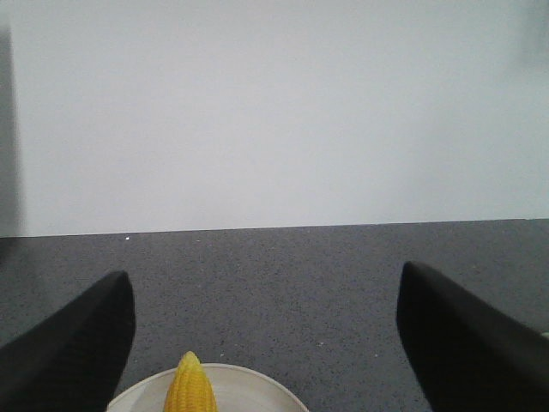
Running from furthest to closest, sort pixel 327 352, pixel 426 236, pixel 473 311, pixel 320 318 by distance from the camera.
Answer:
pixel 426 236
pixel 320 318
pixel 327 352
pixel 473 311

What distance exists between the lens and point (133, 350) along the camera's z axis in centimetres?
45.3

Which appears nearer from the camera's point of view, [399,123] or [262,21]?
[262,21]

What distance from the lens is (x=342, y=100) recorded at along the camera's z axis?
641mm

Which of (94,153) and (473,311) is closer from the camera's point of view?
(473,311)

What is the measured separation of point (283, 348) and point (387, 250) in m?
0.265

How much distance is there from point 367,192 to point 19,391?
26.72 inches

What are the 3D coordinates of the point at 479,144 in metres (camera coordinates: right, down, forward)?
(0.348, -0.075, 0.695)

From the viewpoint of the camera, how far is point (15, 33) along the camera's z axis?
1.830 feet

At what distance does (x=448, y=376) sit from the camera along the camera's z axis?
0.092m

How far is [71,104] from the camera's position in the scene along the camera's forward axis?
0.600m

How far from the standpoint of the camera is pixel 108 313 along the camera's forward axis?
99mm

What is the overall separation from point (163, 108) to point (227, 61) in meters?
0.115

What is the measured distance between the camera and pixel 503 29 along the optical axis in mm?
624

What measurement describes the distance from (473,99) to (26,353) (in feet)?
2.327

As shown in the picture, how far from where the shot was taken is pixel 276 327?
490mm

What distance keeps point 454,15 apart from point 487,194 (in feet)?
1.006

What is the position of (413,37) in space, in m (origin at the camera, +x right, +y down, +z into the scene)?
(0.213, -0.221, 0.614)

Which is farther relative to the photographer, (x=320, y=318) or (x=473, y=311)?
(x=320, y=318)

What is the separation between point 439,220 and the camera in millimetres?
746

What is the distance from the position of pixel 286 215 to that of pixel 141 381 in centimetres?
36.4

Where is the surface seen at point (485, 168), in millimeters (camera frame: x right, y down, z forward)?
(368, -37, 715)

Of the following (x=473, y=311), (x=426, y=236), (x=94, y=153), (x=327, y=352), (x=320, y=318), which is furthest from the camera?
(x=426, y=236)
